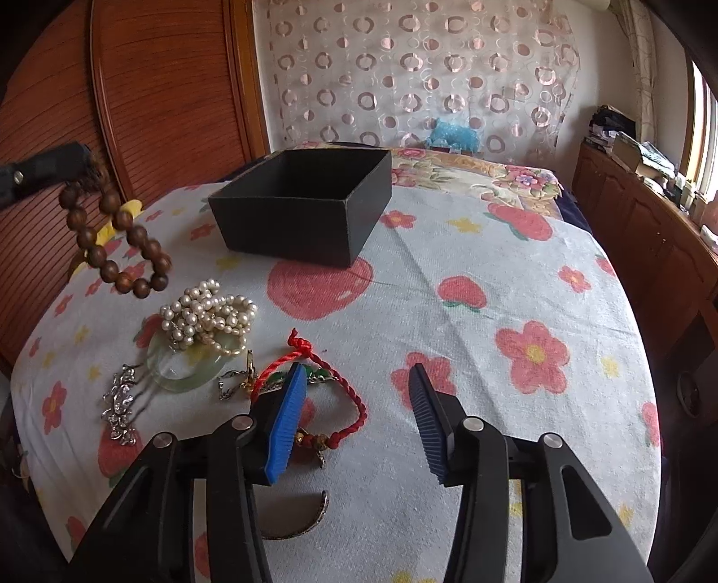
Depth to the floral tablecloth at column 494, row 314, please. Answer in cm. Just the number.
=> 16.8
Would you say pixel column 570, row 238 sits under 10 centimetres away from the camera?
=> no
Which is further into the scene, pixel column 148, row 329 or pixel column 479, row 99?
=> pixel column 479, row 99
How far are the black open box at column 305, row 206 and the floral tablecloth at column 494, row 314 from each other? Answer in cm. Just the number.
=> 14.5
